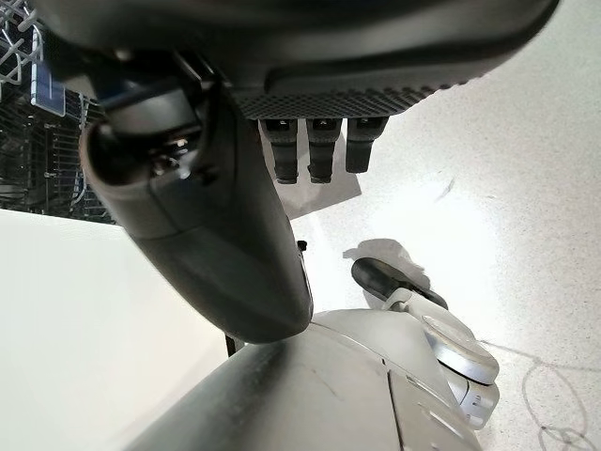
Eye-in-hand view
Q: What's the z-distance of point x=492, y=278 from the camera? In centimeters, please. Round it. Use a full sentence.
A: From the lens, point x=492, y=278 is about 58cm away.
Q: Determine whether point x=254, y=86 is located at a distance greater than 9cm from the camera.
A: no
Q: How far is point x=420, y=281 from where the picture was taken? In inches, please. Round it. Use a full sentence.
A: The range from the camera to point x=420, y=281 is 24in.
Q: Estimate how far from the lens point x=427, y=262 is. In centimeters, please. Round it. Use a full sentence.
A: Point x=427, y=262 has a depth from the camera of 62cm.
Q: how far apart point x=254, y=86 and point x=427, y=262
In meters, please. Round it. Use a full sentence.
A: The Euclidean distance from point x=254, y=86 to point x=427, y=262 measures 0.64m.
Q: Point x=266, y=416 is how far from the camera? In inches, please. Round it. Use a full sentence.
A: Seen from the camera, point x=266, y=416 lies at a depth of 3in.
